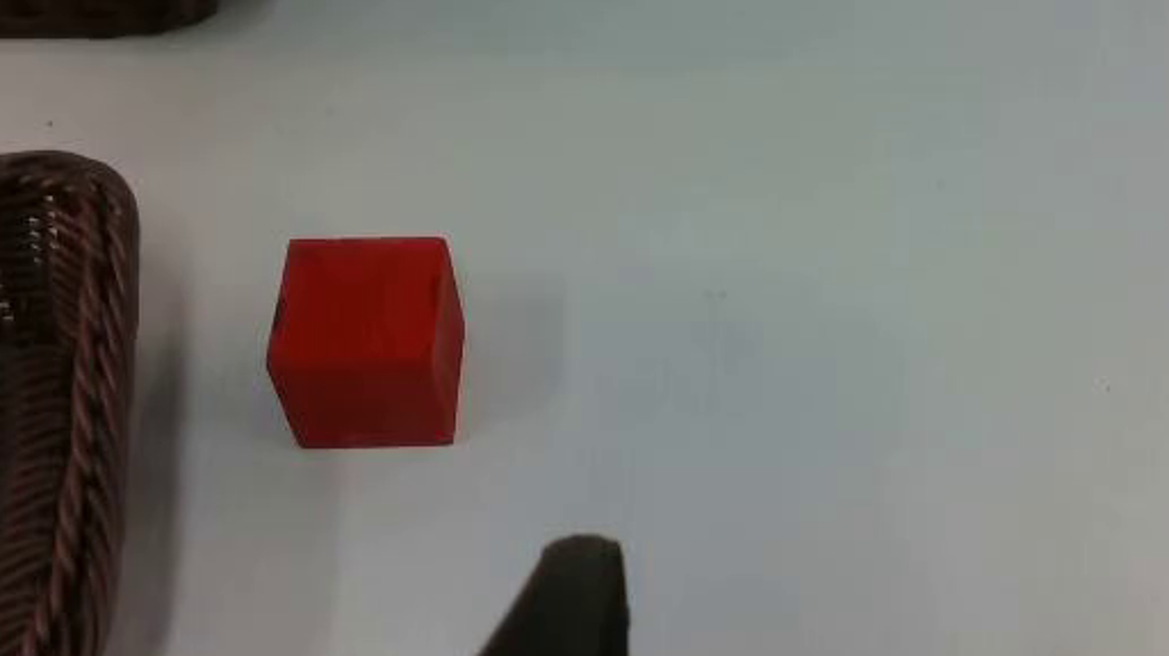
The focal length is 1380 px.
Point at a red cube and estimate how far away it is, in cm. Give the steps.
Position in the image: (368, 340)
Endpoints: (365, 238), (365, 447)
Size in the image = 447 - 238 = 209 px
Actual size: about 6.7 cm
Depth = focal length * actual size / size in the image = 1380 * 6.7 / 209 = 44.2 cm
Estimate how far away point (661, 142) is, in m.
0.529
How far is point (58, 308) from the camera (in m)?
0.453
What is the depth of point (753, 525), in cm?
42.2
